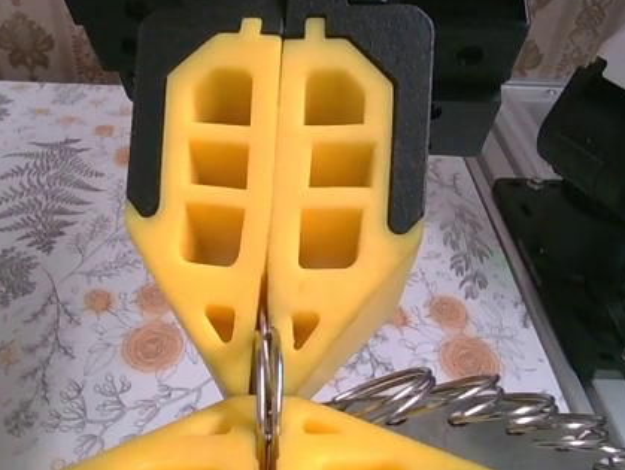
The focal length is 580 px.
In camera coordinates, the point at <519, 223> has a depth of 48 centimetres.
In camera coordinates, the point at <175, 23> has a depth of 10 centimetres.
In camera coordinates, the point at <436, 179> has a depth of 53 centimetres.
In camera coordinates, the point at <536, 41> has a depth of 68 centimetres.
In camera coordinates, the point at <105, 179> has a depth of 49 centimetres.
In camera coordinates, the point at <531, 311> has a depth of 43 centimetres.
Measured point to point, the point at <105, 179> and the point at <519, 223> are 35 centimetres apart.
